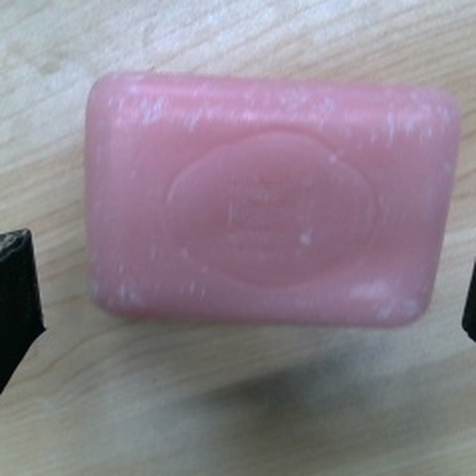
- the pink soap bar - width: 5 cm
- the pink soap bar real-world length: 7 cm
